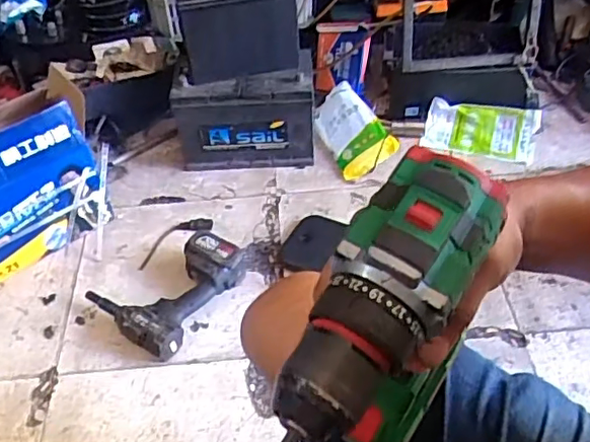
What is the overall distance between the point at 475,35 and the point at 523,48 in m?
0.167

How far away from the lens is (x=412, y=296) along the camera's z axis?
9.97 inches

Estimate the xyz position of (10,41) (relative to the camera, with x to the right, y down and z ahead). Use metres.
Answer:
(-0.646, -0.409, 1.389)

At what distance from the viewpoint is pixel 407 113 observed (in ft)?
4.771

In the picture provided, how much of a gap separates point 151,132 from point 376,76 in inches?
22.08

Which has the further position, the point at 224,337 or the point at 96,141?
the point at 96,141

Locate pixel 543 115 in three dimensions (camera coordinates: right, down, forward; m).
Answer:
(0.584, -0.249, 1.436)

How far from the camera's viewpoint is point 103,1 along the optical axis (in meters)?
1.458

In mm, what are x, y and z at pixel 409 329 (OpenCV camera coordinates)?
(48, 46, 256)

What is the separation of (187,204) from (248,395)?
19.02 inches

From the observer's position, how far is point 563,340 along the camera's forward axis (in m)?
1.051

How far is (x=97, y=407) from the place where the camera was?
1.008 meters

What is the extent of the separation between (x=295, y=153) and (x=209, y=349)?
20.17 inches

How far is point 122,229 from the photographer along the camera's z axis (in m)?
1.285

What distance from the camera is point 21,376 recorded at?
1.051m

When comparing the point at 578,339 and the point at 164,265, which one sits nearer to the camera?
the point at 578,339

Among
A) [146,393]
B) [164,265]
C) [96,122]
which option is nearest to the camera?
[146,393]

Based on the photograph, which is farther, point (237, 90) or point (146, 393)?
point (237, 90)

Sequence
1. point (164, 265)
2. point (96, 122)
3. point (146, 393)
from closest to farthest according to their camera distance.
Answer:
point (146, 393) < point (164, 265) < point (96, 122)

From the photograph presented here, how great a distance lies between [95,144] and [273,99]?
0.421 m

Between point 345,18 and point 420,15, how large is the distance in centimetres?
19.1

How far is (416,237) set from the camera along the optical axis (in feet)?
0.848

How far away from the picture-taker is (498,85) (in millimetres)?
1446
